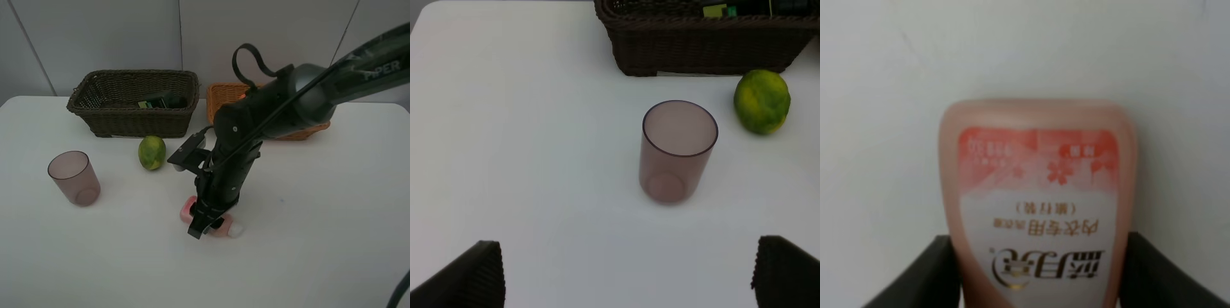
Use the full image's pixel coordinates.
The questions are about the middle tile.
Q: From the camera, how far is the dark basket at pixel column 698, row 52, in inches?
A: Close to 19.2 inches.
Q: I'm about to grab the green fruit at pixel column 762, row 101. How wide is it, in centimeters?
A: Roughly 6.4 centimeters.
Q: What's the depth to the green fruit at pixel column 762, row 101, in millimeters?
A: Somewhere near 430 millimeters.
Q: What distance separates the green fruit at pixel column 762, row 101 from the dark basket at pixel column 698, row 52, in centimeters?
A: Estimated: 10.7 centimeters.
